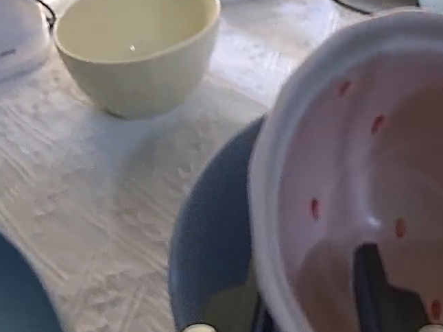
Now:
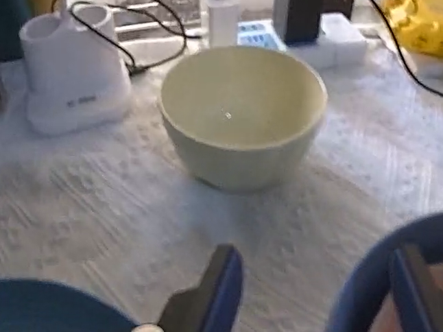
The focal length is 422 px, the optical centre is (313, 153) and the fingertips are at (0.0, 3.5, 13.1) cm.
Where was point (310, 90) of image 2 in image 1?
[205, 6]
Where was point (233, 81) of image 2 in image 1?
[136, 13]
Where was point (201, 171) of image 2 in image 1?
[104, 102]
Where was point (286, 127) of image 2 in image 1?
[174, 40]
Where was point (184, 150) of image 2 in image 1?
[80, 77]
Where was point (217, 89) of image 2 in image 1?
[113, 18]
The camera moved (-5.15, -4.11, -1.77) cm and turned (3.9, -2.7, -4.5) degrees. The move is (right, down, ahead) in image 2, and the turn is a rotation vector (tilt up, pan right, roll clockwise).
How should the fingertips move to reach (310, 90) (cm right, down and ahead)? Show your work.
Match in image 1: (205, 6)
Lens distortion: too large to triangulate
Estimated depth ≈ 30.7 cm
Right of the camera = (x − centre x) × depth / focal length = (310 − 313) × 30.7 / 422 = -0.2 cm
Down from the camera = (y − centre y) × depth / focal length = (90 − 153) × 30.7 / 422 = -4.6 cm
From the fingertips = (right, down, depth) − fingertips = (-0.2, -4.6, 30.7) − (0.0, 3.5, 13.1) = (-0.2, -8.1, 17.6) cm
Between the fingers? no
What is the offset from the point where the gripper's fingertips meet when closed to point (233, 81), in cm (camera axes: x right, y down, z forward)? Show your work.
Match in image 1: (136, 13)
Lens distortion: too large to triangulate
Estimated depth ≈ 32.6 cm
Right of the camera = (x − centre x) × depth / focal length = (233 − 313) × 32.6 / 422 = -6.2 cm
Down from the camera = (y − centre y) × depth / focal length = (81 − 153) × 32.6 / 422 = -5.6 cm
From the fingertips = (right, down, depth) − fingertips = (-6.2, -5.6, 32.6) − (0.0, 3.5, 13.1) = (-6.2, -9.1, 19.5) cm
Between the fingers? no
